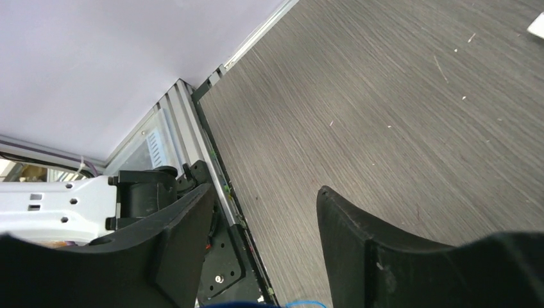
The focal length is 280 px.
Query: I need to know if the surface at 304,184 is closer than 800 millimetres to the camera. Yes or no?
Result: yes
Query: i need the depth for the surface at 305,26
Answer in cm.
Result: 41.9 centimetres
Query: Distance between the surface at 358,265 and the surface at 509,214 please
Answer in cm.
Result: 23.1 centimetres
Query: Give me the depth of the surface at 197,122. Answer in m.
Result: 0.507 metres
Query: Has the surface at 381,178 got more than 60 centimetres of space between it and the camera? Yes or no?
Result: no
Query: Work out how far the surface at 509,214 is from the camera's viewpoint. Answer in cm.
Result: 22.9 centimetres
